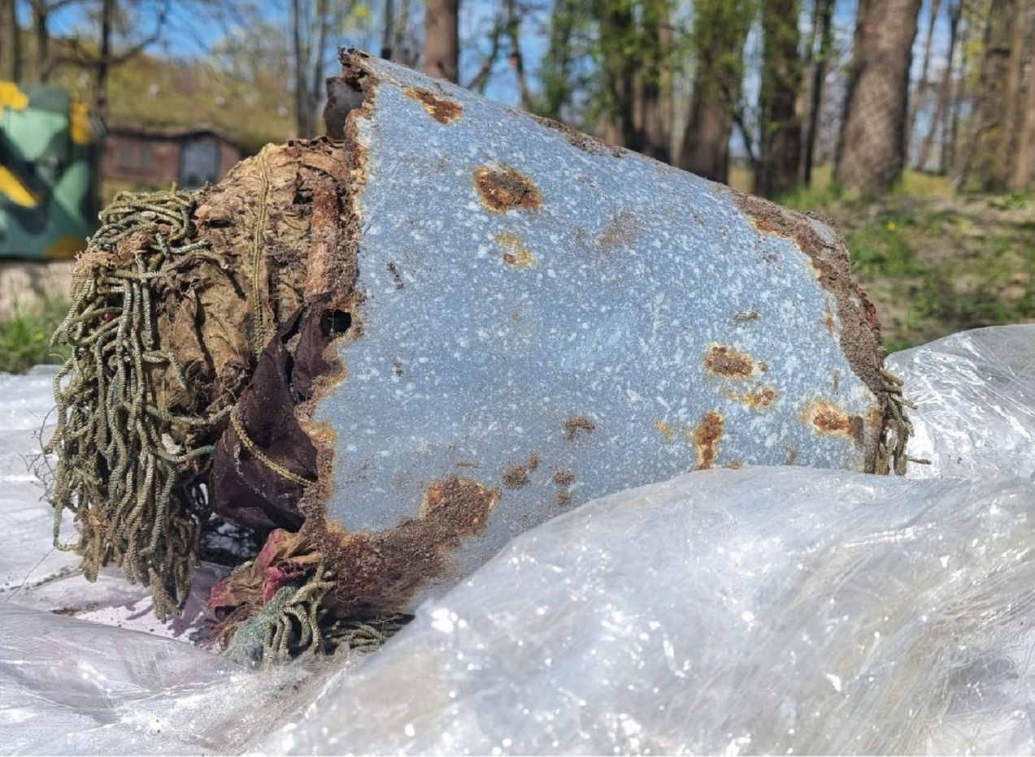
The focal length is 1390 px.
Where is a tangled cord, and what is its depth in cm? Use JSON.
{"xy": [125, 411], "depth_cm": 64.4}
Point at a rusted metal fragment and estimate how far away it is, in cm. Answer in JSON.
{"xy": [557, 328], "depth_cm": 60.0}
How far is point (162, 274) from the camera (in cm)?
64.8
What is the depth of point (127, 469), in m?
0.651
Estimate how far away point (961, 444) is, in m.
0.741
